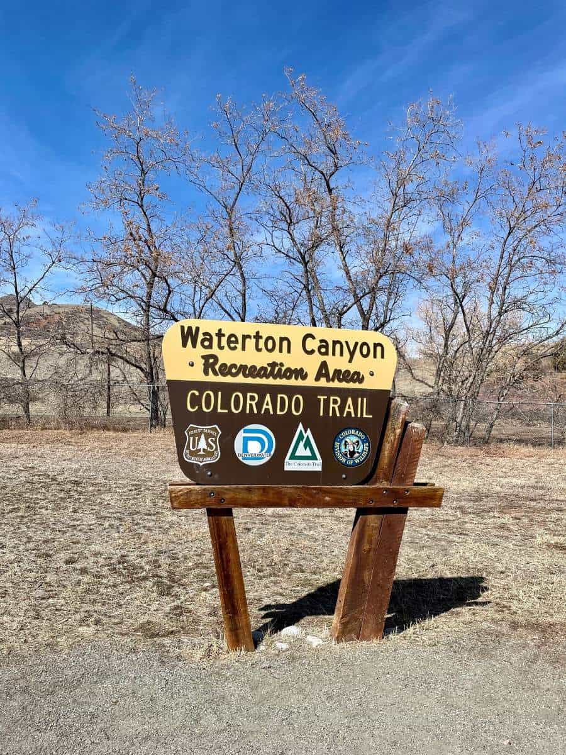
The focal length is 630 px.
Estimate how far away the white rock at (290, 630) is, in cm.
434.8
